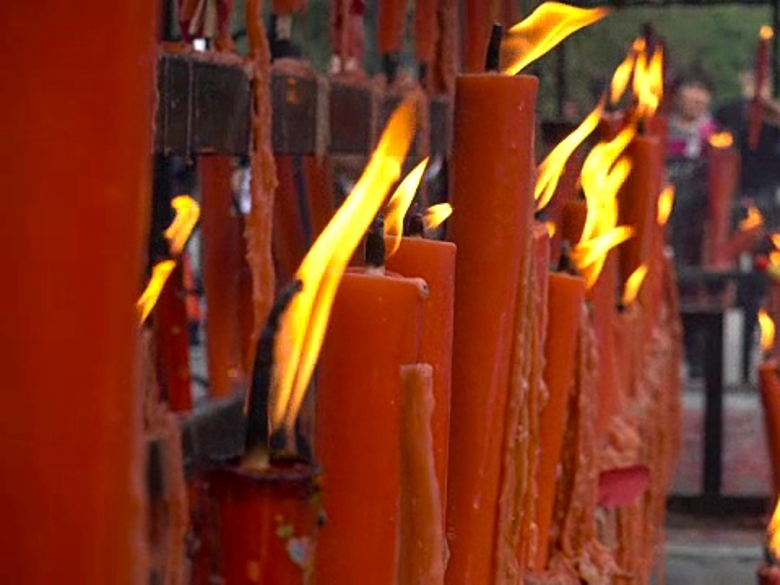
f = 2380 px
Say which is nearer to the lens: the candle wick near (x=265, y=377) or the red candle near (x=558, y=397).
1. the candle wick 2. the red candle
-> 1
What's the physical length of the red candle near (x=558, y=397)?
1. 0.5 ft 2. 0.8 ft
-> 2
I'm wondering whether the candle wick near (x=265, y=377) is less wide than 0.08 ft.
1. No 2. Yes
-> 2
So how long's the candle wick near (x=265, y=377)?
1. 0.3 ft 2. 0.2 ft
-> 1
How big is the orange flame near (x=332, y=268) along its longest side?
1. 0.6 ft 2. 1.3 ft
-> 1
